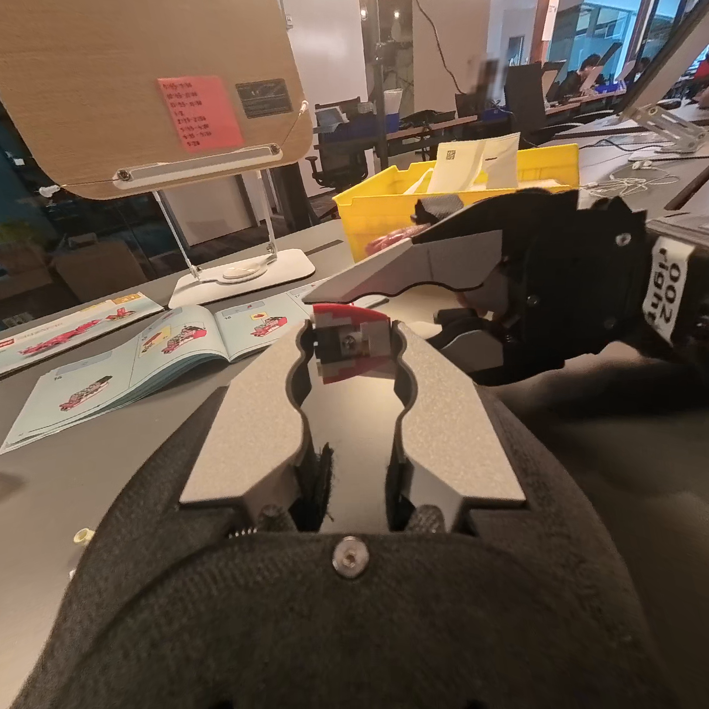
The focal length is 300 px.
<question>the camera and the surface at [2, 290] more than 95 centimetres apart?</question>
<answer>Yep.</answer>
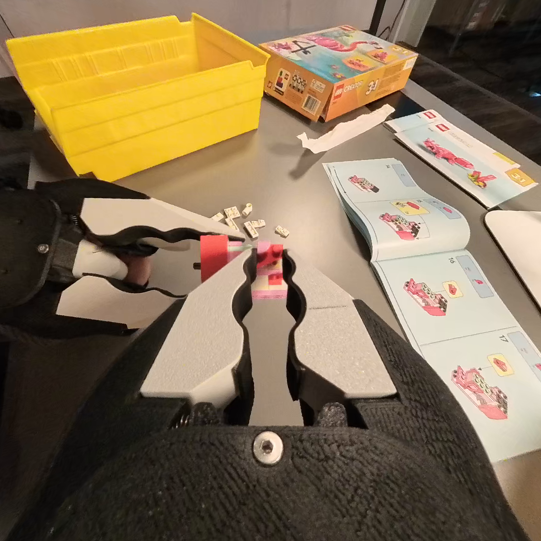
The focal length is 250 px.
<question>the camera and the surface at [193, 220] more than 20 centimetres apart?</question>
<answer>Nope.</answer>
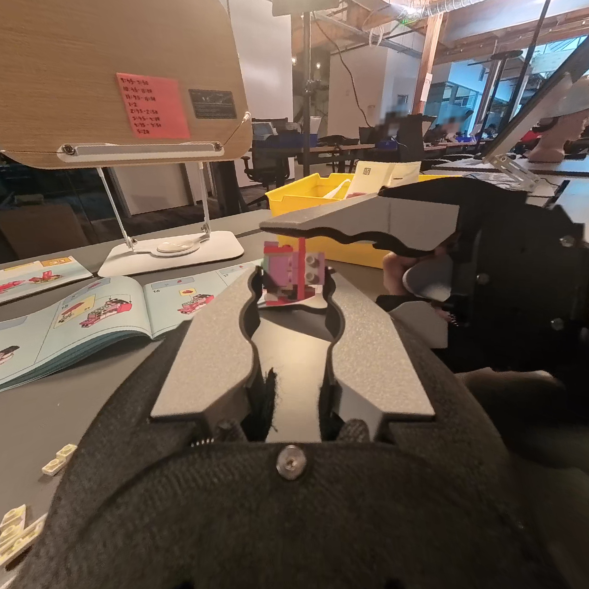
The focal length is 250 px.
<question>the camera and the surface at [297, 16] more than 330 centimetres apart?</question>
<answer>Yep.</answer>
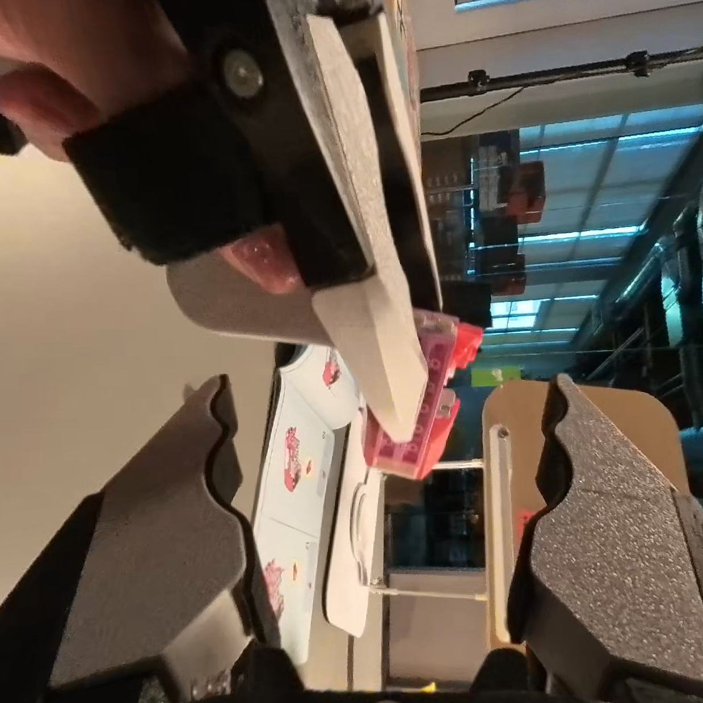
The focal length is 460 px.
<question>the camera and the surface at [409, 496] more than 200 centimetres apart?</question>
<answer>Yep.</answer>
